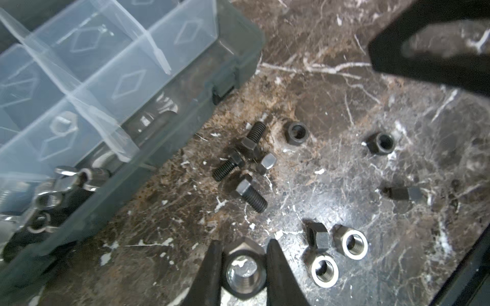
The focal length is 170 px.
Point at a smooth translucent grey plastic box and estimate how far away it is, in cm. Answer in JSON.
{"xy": [84, 70], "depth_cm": 17.8}
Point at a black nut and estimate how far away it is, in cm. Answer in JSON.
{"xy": [296, 131], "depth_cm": 18.2}
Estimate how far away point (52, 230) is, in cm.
13.4
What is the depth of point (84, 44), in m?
0.16
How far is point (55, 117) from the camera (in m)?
0.12
